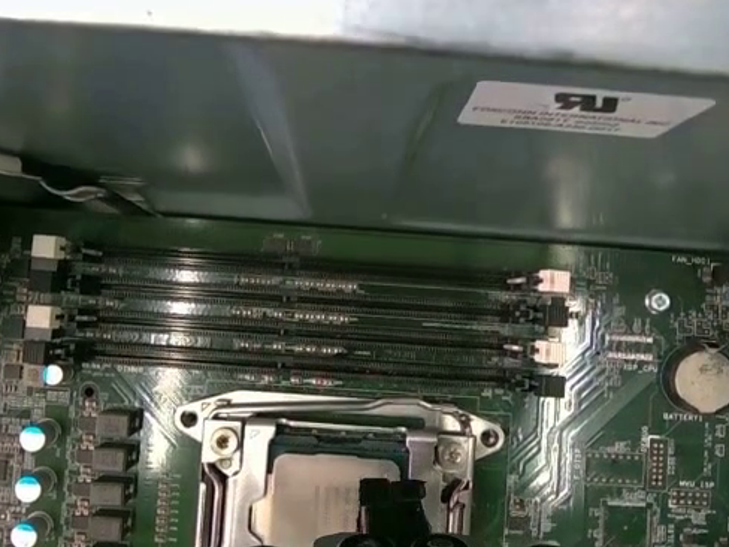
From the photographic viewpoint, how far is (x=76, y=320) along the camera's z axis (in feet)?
0.573

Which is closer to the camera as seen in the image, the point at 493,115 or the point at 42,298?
the point at 493,115

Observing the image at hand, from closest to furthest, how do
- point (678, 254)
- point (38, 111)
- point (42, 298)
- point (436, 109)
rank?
point (436, 109) < point (38, 111) < point (42, 298) < point (678, 254)

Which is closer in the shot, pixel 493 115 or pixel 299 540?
pixel 493 115

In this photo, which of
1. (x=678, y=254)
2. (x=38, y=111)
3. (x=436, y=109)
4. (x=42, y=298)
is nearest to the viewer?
(x=436, y=109)

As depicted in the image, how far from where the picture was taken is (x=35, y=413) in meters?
0.181

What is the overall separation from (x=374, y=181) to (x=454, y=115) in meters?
0.044

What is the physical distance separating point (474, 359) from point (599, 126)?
11.1cm

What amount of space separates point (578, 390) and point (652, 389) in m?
0.024

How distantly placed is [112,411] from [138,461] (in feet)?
0.057

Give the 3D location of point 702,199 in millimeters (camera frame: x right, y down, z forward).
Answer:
(73, -16, 128)

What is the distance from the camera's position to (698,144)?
0.091 meters

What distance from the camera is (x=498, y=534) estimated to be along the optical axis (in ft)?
0.607

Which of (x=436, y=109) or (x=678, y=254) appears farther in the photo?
(x=678, y=254)

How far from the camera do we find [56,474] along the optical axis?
0.590ft

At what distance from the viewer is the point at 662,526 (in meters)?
0.187

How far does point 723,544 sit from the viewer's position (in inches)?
7.39

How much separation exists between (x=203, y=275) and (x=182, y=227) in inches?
0.65

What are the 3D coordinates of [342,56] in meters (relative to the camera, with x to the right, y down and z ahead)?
(-0.002, -0.015, 0.042)

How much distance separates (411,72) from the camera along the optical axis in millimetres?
72

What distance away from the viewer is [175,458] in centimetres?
18.2

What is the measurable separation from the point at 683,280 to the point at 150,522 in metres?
0.186

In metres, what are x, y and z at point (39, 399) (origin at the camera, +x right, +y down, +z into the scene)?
(-0.101, 0.039, 0.181)
